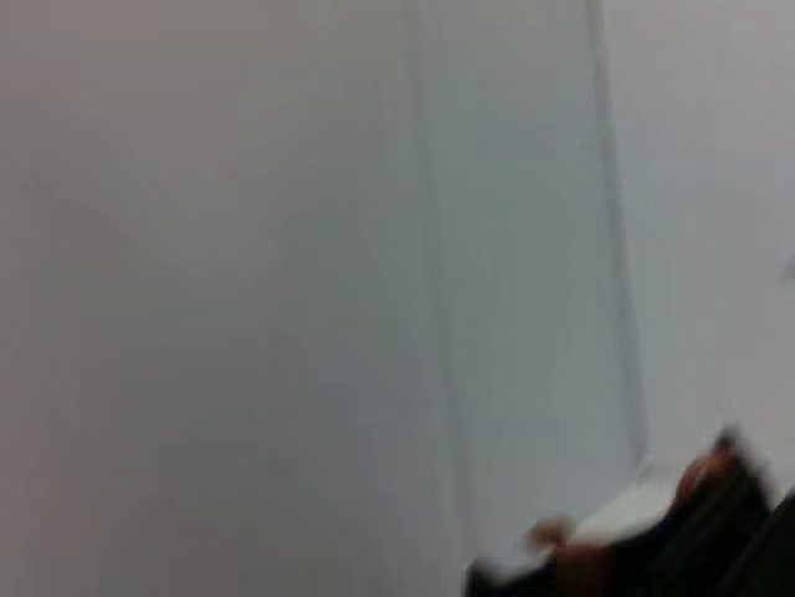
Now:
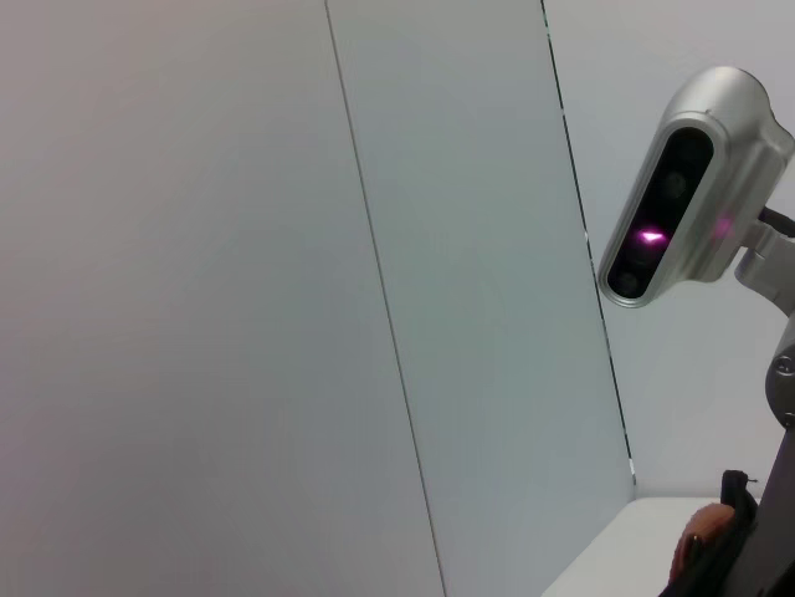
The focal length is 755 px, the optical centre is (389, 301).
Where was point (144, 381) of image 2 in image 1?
[245, 314]
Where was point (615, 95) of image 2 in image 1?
[658, 112]
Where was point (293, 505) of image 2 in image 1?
[347, 435]
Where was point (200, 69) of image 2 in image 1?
[310, 59]
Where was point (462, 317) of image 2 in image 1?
[499, 298]
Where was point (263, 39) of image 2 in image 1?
[361, 37]
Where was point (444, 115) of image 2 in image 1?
[502, 116]
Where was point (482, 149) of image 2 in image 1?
[532, 150]
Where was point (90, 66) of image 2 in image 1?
[228, 51]
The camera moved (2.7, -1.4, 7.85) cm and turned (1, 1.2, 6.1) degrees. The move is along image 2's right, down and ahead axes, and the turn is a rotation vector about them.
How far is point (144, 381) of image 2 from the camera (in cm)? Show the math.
Match in image 1: (245, 314)
Lens distortion: small
Without the rotation = (245, 314) rotated by (-1, -1.2, -6.1) degrees = (231, 343)
Shift in x = 231 - 144 = 87 px
Pixels from centre = 231 - 389 = -158 px
Depth = (focal length * move right - pixels from centre * move ahead) / shift = (755 * 2.7 - (-158) * 7.85) / 87 = (2038.5 - (-1240.3)) / 87 = 3278.8 / 87 = 37.7 cm
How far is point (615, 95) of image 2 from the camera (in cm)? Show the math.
Match in image 1: (658, 112)
Lens distortion: small
Without the rotation = (658, 112) rotated by (-1, -1.2, -6.1) degrees = (619, 101)
Shift in y = 101 - 95 = 6 px, too small to triangulate
Estimated depth: about 79.7 cm
